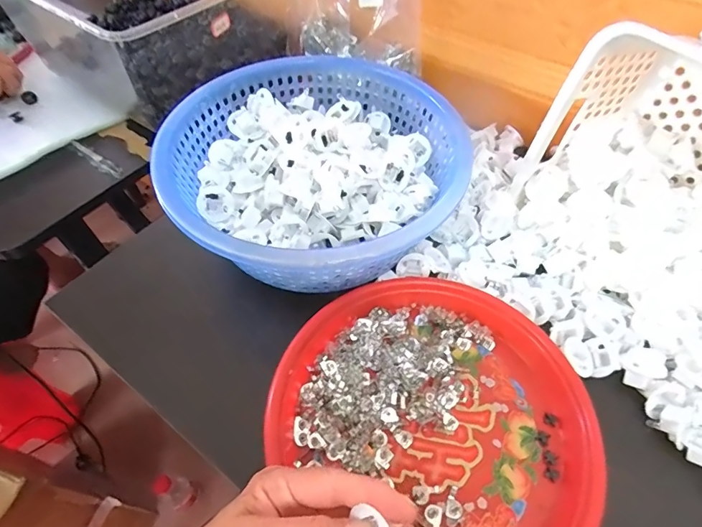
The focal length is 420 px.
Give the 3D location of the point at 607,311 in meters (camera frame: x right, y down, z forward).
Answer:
(0.229, 0.043, 0.371)

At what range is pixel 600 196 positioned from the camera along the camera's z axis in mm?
403

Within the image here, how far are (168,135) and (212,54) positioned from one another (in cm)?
27.1

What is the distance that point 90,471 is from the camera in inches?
37.48

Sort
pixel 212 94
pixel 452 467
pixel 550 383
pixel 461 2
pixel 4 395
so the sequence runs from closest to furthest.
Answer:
pixel 452 467
pixel 550 383
pixel 212 94
pixel 461 2
pixel 4 395

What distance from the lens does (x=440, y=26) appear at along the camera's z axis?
513 mm

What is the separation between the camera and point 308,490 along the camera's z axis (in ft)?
0.732

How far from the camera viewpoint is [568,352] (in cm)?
35.9

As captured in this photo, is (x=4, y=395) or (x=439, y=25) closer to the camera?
(x=439, y=25)

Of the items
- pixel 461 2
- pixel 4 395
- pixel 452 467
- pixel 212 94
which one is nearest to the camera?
pixel 452 467

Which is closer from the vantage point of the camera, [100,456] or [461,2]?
[461,2]

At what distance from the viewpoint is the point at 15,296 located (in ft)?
2.682

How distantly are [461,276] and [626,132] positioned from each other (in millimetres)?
207

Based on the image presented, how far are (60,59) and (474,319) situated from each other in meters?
0.669

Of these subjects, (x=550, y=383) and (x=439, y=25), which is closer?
(x=550, y=383)

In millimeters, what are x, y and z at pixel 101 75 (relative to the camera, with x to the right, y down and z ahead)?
(-349, -262, 582)

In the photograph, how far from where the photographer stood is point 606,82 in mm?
376

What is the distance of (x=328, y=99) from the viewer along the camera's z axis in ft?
1.594

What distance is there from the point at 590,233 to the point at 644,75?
16.1 cm

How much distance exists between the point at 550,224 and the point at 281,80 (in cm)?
32.4

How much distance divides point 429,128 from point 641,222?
8.63 inches

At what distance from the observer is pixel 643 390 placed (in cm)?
34.2

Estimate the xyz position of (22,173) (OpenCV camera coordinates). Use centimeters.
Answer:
(-39.2, -10.8, 49.8)
